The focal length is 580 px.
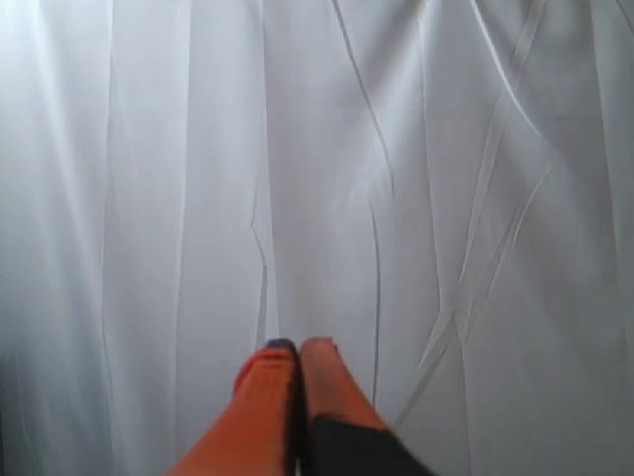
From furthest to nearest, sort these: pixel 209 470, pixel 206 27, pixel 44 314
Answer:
pixel 206 27 → pixel 44 314 → pixel 209 470

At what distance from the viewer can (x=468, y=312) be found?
85.4 cm

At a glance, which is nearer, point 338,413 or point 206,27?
point 338,413

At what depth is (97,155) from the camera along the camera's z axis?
0.809 metres

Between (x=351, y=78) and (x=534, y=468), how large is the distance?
61.3cm

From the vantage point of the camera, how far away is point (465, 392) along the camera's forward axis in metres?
0.841

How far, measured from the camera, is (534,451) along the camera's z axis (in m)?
0.843

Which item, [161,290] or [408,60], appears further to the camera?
[408,60]

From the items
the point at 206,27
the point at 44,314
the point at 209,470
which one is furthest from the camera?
the point at 206,27

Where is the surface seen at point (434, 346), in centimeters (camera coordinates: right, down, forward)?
(16.7, 15.4, 84.2)

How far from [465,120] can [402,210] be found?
0.171m

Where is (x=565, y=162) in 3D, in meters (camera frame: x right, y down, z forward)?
(0.376, -0.114, 0.900)

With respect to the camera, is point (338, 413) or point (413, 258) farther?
point (413, 258)

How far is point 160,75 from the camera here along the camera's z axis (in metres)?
0.829

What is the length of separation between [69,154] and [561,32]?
2.515 ft

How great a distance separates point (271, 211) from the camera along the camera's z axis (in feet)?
2.727

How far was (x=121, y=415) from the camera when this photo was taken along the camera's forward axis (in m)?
0.779

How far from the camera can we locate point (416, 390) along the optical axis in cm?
83.3

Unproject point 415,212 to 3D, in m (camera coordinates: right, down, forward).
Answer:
(0.145, -0.038, 0.860)

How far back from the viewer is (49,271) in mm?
794

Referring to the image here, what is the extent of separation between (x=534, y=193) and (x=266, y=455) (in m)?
0.882

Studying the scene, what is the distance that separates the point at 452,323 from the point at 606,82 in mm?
451

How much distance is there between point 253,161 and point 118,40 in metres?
0.261
